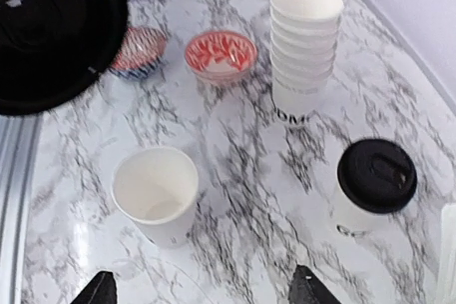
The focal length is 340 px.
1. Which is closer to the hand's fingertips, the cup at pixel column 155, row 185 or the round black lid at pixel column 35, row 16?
In the comparison of the cup at pixel column 155, row 185 and the round black lid at pixel column 35, row 16, the gripper's nearest is the round black lid.
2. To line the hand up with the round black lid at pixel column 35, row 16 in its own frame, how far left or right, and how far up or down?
To line the gripper up with the round black lid at pixel column 35, row 16 in its own frame, it should move 7.4 cm to the left and 6.6 cm up.
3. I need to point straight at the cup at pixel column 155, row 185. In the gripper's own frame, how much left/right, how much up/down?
In the gripper's own frame, pointing the fingers straight at the cup at pixel column 155, row 185 calls for a shift of 5.1 cm to the left and 15.8 cm down.
